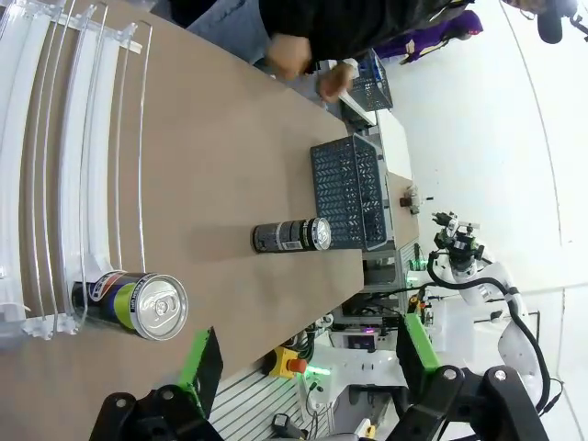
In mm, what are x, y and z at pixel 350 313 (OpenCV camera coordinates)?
(461, 707, 2997)

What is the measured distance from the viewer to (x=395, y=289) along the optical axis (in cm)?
262.7

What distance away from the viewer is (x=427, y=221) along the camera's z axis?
13.807ft

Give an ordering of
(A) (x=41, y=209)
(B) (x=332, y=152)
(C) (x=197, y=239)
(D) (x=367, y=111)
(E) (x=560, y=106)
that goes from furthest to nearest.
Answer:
(E) (x=560, y=106) → (D) (x=367, y=111) → (B) (x=332, y=152) → (C) (x=197, y=239) → (A) (x=41, y=209)

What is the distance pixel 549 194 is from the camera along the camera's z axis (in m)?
3.352

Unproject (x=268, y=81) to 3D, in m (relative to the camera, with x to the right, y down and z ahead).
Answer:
(-0.075, -0.366, 0.719)

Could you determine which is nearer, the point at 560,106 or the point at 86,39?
the point at 86,39

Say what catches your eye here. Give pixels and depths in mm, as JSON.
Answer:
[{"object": "loose can", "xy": [292, 235], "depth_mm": 555}, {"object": "dispenser can", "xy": [133, 304], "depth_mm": 232}]

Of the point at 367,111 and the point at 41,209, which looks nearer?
the point at 41,209

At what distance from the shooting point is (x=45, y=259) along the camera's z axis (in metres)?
0.277

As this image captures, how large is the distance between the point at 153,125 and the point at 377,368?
0.832 m

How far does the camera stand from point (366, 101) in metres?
1.536

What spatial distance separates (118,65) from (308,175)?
22.05 inches

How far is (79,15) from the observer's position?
29.4cm

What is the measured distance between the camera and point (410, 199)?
311.2 centimetres

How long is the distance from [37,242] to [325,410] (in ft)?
3.538

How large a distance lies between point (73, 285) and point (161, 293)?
14.0 centimetres

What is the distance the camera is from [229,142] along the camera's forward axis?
577 mm
